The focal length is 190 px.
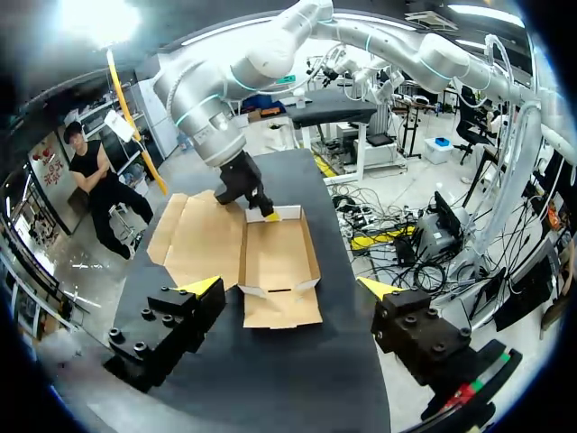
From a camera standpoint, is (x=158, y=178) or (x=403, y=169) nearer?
(x=158, y=178)

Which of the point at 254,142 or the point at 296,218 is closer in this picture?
the point at 296,218

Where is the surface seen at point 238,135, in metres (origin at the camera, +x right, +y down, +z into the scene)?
(-0.097, -0.144, 0.331)

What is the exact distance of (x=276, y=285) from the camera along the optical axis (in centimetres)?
35.7

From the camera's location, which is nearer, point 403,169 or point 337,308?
point 337,308

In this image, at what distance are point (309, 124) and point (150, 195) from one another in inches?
108.40

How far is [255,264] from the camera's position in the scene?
1.285 ft

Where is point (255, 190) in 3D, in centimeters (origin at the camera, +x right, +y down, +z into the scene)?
(-7.2, -4.4, 39.0)

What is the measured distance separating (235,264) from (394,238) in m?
1.17

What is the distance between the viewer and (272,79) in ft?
0.96

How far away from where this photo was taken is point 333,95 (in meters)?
1.66

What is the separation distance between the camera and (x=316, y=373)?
0.776 ft

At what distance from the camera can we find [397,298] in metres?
0.07

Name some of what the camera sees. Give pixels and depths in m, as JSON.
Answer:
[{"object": "box", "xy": [275, 262], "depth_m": 0.397}]

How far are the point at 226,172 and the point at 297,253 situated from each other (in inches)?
8.96

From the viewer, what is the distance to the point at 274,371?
249mm

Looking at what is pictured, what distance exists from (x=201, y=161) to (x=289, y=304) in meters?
3.15

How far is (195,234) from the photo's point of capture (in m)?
0.34
